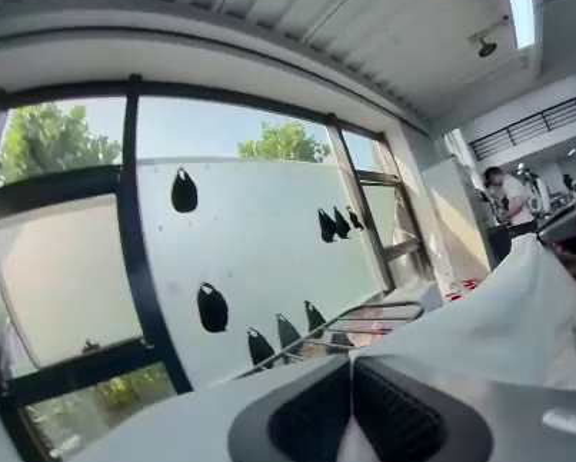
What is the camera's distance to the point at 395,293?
1208mm

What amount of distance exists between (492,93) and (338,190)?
2849 mm

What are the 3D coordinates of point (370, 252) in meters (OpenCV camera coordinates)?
(0.728, 0.187, 1.801)

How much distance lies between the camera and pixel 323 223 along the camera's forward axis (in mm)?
1645

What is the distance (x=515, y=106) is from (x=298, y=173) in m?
8.205

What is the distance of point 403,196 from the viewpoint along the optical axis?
2344mm

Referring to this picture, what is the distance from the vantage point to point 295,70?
1496 millimetres

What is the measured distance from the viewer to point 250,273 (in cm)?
126.3

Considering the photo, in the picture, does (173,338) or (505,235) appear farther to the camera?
(505,235)

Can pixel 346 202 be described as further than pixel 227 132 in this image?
Yes

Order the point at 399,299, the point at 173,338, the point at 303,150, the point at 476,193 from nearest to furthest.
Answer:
the point at 173,338 → the point at 399,299 → the point at 303,150 → the point at 476,193

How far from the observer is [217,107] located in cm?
149.0

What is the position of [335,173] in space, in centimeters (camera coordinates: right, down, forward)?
(41.2, -52.5, 190.1)

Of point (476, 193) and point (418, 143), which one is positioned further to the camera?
point (418, 143)

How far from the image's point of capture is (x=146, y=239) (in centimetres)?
105.5

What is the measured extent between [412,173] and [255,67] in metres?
1.968

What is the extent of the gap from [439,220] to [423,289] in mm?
1386

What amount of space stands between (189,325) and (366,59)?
2.491 m

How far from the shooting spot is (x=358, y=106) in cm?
194.4

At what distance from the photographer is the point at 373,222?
5.982 feet

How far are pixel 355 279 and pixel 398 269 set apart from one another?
803mm

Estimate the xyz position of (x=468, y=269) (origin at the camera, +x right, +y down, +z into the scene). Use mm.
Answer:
(1912, 398, 1771)

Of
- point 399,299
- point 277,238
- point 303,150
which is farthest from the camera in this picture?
point 303,150
